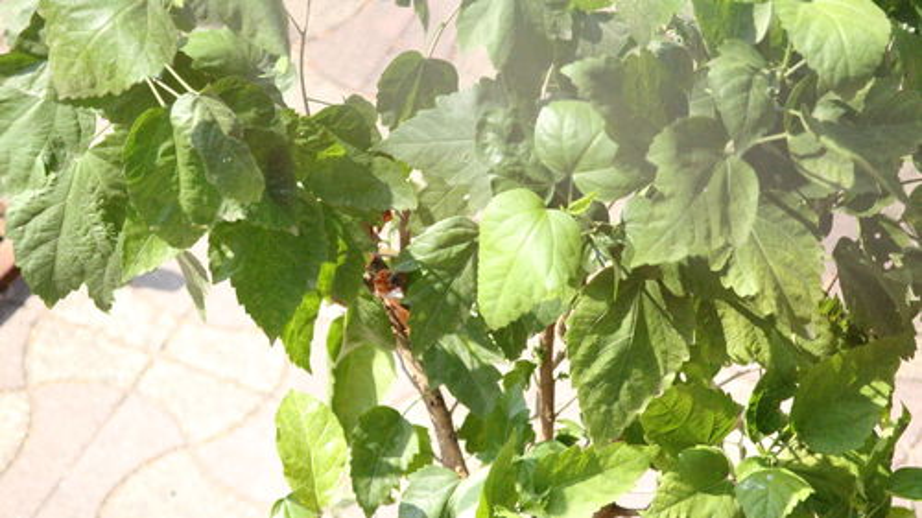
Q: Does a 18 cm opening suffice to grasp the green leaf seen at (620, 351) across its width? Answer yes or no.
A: yes
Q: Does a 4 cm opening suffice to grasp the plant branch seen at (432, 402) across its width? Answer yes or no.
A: yes
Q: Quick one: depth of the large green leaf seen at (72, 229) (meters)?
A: Somewhere near 1.391 m.
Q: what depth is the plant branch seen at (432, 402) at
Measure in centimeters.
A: Close to 169.5 cm.
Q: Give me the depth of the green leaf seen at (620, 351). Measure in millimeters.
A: 1415 mm, roughly.
